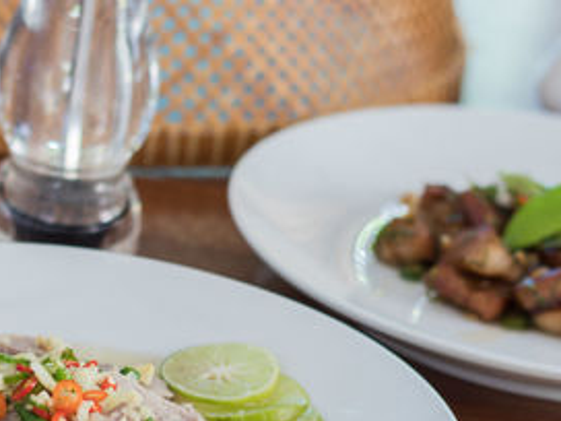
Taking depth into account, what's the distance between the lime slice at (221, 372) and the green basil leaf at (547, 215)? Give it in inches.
9.1 inches
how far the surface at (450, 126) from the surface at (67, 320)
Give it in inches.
14.1 inches
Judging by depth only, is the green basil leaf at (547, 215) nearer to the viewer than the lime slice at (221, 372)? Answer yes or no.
no
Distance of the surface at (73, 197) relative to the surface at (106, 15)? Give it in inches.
3.3 inches
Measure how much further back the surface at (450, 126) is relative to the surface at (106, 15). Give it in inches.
9.1 inches
